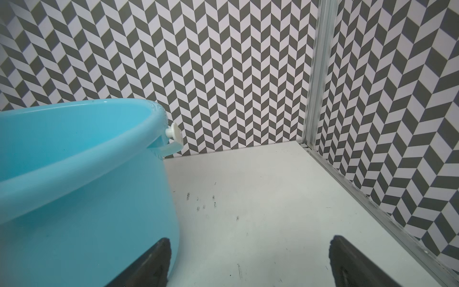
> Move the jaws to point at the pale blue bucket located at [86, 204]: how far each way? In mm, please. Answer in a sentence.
To face the pale blue bucket head-on, the hand should translate 91mm left and 23mm up.
